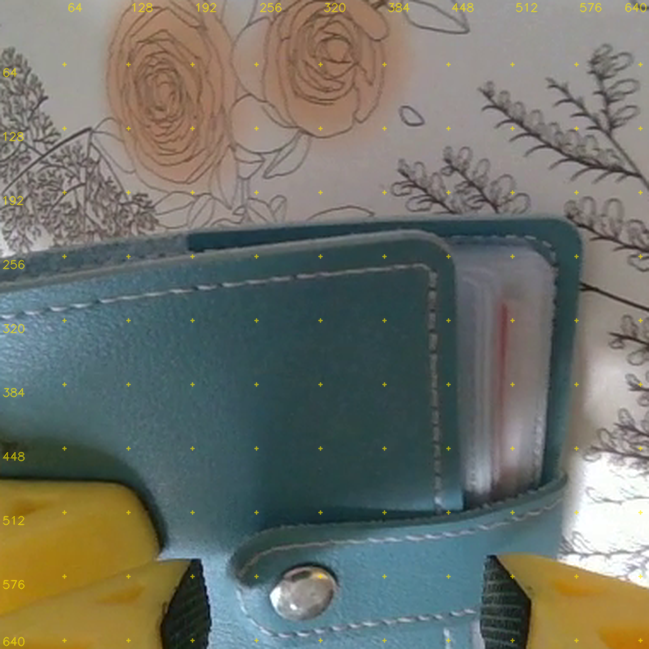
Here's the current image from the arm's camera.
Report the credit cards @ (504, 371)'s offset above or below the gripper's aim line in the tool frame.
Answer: Go 2.7 cm up.
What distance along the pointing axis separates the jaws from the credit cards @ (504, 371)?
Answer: That'd be 1.3 cm.
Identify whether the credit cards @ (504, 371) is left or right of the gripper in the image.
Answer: Right, no doubt.
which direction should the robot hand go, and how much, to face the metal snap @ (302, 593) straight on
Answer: Jog 0.6 cm to the left and 0.3 cm down.
